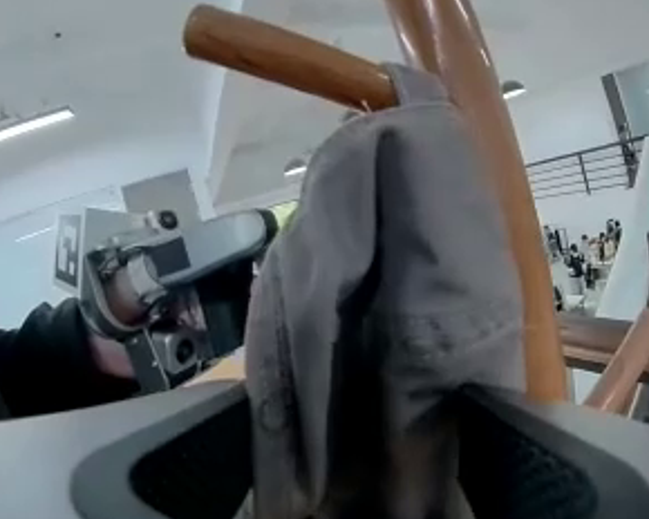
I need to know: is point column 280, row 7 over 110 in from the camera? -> no
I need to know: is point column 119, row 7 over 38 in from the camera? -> yes
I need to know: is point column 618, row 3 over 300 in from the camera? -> no
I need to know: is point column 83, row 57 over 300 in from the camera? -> no
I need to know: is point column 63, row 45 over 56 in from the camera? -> yes
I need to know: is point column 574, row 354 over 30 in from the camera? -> no
